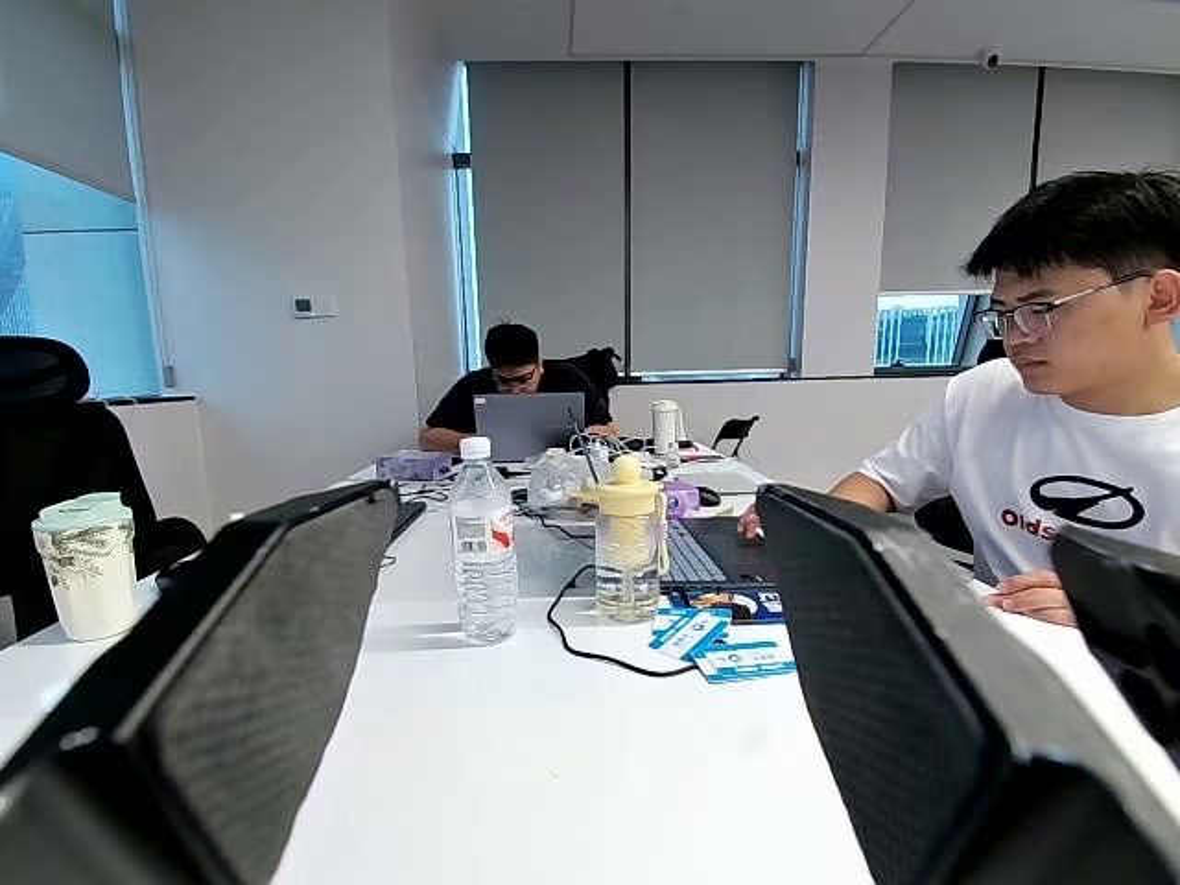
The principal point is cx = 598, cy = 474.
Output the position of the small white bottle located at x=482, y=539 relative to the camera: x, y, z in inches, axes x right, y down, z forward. [-4.7, 2.8, 23.3]
